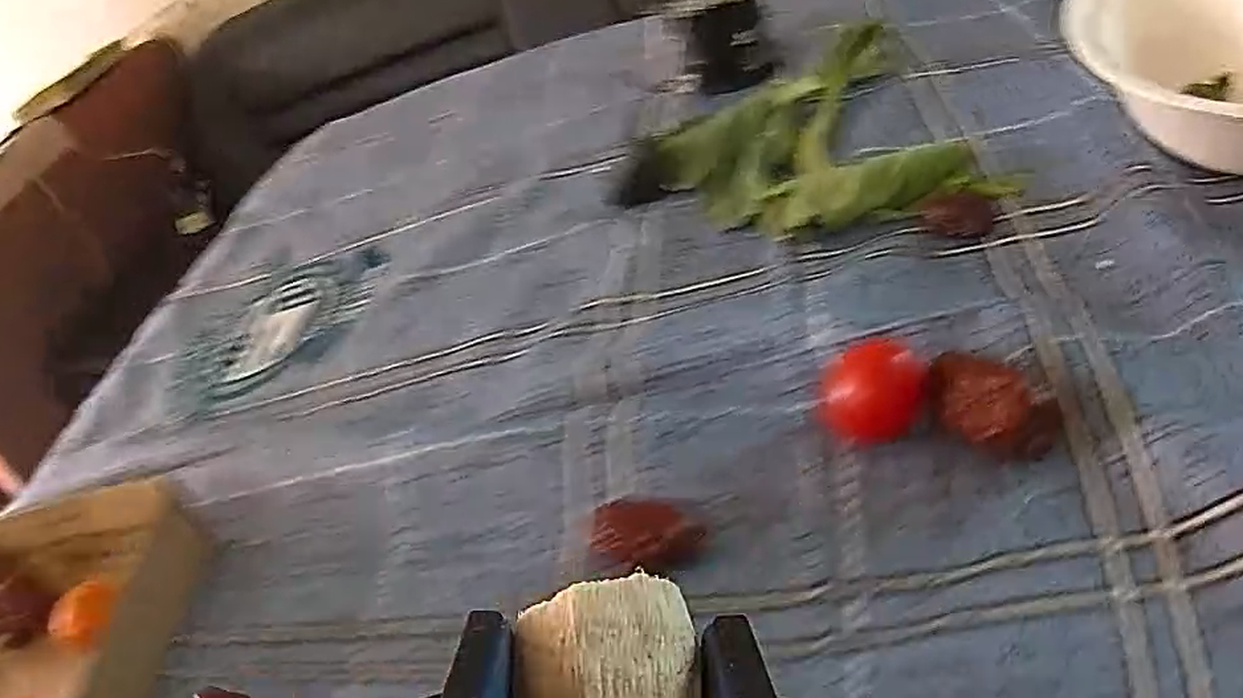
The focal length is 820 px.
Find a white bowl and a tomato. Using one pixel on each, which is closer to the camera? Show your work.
White bowl: pixel (1152, 21), depth ≈ 27.3 cm
Tomato: pixel (872, 387), depth ≈ 22.0 cm
Depths: 22.0 < 27.3
Closer to the camera: tomato
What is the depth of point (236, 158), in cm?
153.4
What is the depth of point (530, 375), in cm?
31.8
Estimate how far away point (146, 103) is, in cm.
155.2
